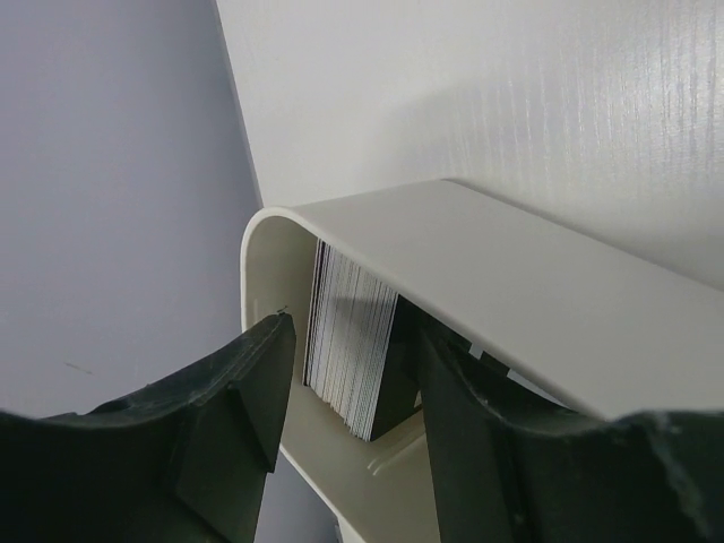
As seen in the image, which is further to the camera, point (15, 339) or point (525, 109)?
point (15, 339)

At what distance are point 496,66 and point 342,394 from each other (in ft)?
0.448

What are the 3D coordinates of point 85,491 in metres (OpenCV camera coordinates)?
(-0.031, 0.024, 0.048)

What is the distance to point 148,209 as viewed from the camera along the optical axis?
0.297 meters

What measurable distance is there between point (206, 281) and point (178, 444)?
27.7cm

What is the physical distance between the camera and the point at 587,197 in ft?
0.469

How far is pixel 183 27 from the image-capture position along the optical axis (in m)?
0.308

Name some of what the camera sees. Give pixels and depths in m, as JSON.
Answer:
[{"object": "white tray", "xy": [509, 260], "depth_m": 0.122}]

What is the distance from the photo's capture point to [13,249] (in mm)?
250

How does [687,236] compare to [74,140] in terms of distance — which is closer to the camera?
[687,236]

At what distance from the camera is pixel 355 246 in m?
0.120

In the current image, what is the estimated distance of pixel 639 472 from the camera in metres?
0.033

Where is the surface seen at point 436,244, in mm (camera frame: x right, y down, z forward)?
(20, -9, 126)

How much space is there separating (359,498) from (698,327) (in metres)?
0.123

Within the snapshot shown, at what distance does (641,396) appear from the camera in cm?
8.2

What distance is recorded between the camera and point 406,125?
0.190m

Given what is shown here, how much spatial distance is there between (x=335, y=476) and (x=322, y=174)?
6.00 inches

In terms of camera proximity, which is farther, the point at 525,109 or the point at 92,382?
the point at 92,382
